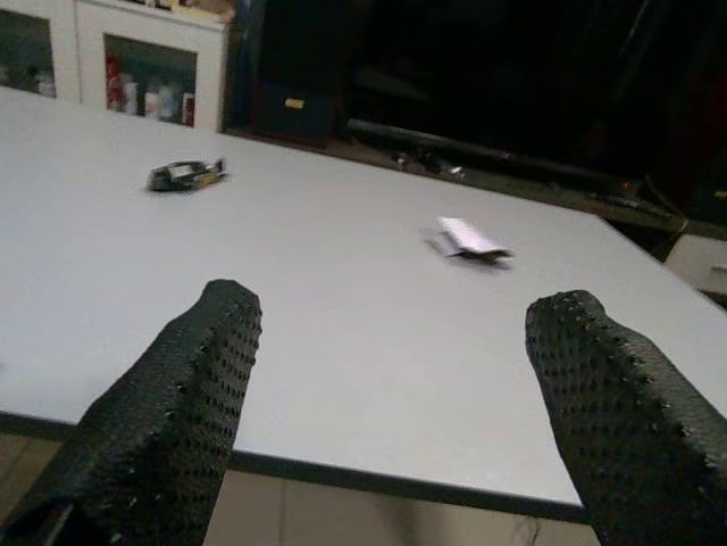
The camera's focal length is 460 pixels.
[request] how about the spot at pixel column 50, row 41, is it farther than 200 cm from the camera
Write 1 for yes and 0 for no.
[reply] 0
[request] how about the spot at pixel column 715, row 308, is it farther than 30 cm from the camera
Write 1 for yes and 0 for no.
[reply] 1
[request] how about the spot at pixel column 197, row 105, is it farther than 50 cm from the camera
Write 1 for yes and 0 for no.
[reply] 1
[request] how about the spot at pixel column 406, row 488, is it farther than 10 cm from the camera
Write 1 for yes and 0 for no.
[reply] 1
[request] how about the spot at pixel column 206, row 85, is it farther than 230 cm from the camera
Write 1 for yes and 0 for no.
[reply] 0
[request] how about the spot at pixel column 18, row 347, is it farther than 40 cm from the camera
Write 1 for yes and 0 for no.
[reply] 0
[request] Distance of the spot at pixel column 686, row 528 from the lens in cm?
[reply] Approximately 5.8 cm
